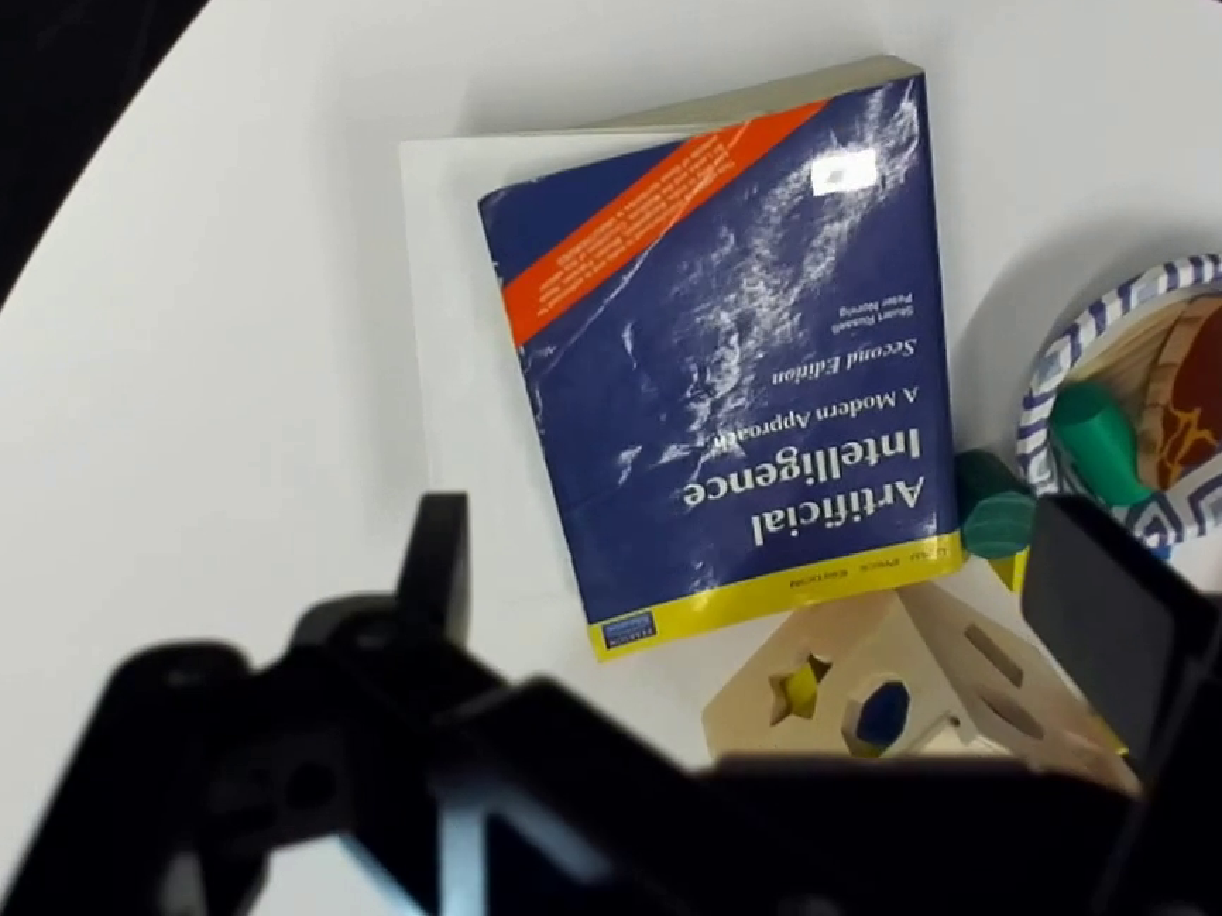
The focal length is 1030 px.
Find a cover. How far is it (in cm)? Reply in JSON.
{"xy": [714, 261], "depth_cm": 42.3}
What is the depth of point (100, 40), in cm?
130.5
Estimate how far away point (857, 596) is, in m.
0.530
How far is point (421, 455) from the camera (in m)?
0.517
